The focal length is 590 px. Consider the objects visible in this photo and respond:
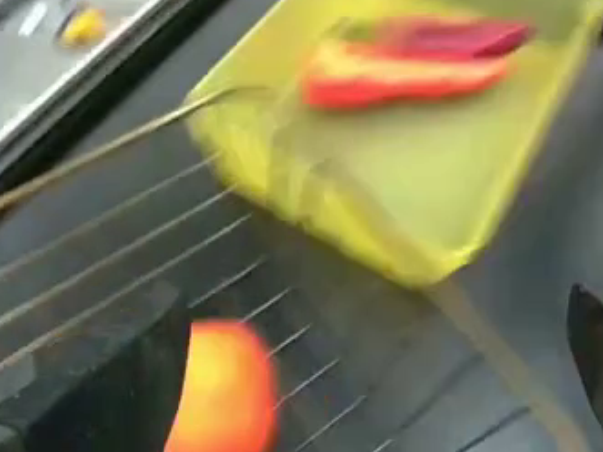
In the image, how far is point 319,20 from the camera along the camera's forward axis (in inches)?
17.13

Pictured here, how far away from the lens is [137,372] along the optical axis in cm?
8.5

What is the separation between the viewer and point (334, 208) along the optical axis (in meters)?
0.332

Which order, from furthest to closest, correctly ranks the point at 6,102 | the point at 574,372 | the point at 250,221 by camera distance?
the point at 6,102 → the point at 250,221 → the point at 574,372

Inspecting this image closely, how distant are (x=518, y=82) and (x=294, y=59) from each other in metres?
0.171

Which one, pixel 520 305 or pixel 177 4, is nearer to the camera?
pixel 520 305

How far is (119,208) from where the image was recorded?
386 mm

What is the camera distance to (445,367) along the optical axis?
1.112 ft

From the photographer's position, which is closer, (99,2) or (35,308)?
(35,308)

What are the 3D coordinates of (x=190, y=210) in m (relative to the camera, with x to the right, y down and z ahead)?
(-0.071, -0.010, 0.386)

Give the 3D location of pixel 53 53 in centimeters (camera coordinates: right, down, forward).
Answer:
(-64.5, -45.0, 154.9)

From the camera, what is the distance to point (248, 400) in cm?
27.2

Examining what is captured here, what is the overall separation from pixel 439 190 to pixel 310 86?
113mm

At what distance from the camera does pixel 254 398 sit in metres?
0.275

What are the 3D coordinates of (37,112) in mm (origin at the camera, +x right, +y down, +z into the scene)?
(-177, -77, 402)

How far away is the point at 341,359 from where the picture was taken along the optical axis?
13.41 inches

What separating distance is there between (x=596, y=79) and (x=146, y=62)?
13.54 inches

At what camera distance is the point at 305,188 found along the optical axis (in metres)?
0.334

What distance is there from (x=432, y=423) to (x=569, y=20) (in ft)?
1.004

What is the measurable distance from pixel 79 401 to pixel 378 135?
36.2 centimetres

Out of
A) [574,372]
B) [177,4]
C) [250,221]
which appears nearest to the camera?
[574,372]

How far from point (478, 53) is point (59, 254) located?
31.4 cm

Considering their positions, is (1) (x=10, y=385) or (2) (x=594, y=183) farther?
(2) (x=594, y=183)
